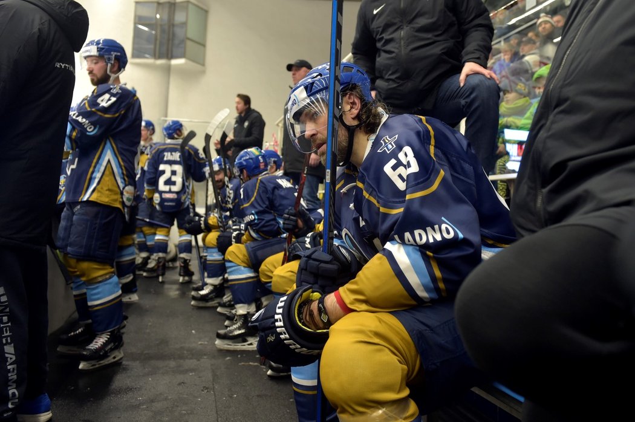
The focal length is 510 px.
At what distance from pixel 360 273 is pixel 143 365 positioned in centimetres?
231

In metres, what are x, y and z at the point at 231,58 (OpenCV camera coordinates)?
(-2.64, -4.67, 15.48)

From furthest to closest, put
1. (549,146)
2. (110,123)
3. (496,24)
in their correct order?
(496,24) > (110,123) > (549,146)

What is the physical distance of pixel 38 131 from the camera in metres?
2.05

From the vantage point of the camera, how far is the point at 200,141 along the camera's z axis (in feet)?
41.8

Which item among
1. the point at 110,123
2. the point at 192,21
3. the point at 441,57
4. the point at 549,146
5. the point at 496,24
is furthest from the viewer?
the point at 192,21

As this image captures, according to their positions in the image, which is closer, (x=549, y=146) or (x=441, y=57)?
(x=549, y=146)

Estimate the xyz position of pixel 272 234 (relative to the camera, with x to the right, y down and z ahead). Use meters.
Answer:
(-0.39, 0.20, 4.39)

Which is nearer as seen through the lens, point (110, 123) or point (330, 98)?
point (330, 98)

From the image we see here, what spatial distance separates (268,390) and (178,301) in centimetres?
269

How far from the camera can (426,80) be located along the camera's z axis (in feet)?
7.98

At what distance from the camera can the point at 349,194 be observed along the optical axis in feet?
6.38

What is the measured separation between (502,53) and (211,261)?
11.4 ft

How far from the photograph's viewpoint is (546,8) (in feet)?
12.3

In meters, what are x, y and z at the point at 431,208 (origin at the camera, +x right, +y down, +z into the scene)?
(0.31, -0.01, 1.38)

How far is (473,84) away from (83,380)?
263cm

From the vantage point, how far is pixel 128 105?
3.25 meters

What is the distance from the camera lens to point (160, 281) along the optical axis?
21.1 feet

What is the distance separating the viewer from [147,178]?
6.59 meters

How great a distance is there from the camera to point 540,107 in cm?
89

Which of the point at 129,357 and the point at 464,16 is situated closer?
the point at 464,16

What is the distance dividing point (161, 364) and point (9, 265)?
1.55m

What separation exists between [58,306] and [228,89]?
12.4 meters
